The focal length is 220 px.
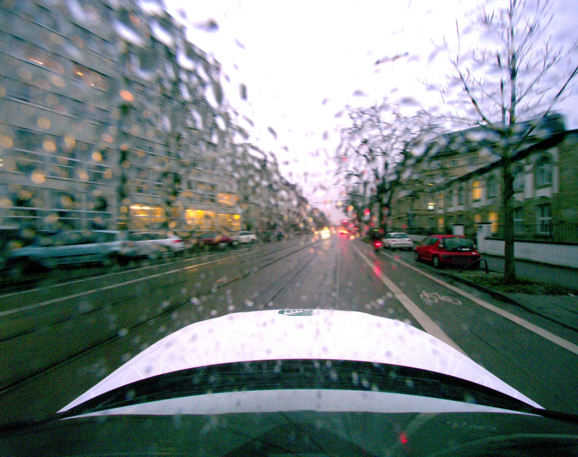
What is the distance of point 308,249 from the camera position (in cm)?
1712

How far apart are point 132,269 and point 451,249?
42.9 feet

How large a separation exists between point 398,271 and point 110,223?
68.9ft

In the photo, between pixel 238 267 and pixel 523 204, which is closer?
pixel 238 267

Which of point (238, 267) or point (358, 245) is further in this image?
point (358, 245)

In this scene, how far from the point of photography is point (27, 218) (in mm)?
14171

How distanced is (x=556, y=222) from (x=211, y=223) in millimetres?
33693

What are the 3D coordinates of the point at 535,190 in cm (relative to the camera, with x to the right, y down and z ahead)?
(1889, -285, 1686)

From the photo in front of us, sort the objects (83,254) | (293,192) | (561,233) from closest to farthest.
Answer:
(83,254), (561,233), (293,192)

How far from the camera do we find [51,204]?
18.0 meters

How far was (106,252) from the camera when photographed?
918cm

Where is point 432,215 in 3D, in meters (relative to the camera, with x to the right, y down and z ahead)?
(27.14, -2.22, 42.18)

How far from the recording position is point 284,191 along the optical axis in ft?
225

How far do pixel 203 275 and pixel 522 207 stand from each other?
985 inches

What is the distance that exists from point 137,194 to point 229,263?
61.2ft

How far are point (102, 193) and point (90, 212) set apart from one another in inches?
64.8

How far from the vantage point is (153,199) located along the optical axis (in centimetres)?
2327

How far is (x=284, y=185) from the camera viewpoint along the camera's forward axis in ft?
226

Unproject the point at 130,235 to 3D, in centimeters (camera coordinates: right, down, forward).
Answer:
(-734, 39, 975)

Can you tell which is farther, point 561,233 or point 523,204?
point 523,204

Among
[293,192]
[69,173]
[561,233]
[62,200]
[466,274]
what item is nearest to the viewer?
[466,274]

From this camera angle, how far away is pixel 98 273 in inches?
306

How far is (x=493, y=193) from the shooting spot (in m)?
22.2
